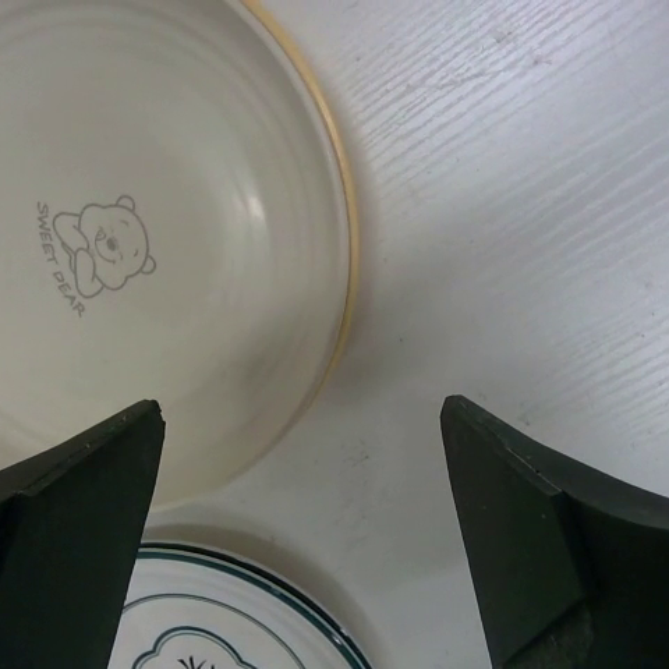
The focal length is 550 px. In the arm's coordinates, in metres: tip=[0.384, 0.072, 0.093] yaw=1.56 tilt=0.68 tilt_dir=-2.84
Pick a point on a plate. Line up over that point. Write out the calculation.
Plate: at (114, 201)
Spot straight below the gripper: (333, 369)
Gap right in the image ≈ -0.086 m
Gap up in the image ≈ 0.057 m
Image right, in the arm's axes = (cos(yaw), sin(yaw)) = (cos(1.56), sin(1.56)) = (0.011, 1.000)
Image up, in the arm's axes = (-sin(yaw), cos(yaw)) = (-1.000, 0.011)
Move = gap right * image right + gap up * image up = -0.086 * (0.011, 1.000) + 0.057 * (-1.000, 0.011) = (-0.058, -0.085) m
Target = tip + move = (0.384, 0.072) + (-0.058, -0.085) = (0.326, -0.013) m
Length of the move = sqrt((-0.058)^2 + (-0.085)^2) = 0.103 m
Lined up before the move (within 0.02 m)? 0.103 >= 0.02, so no
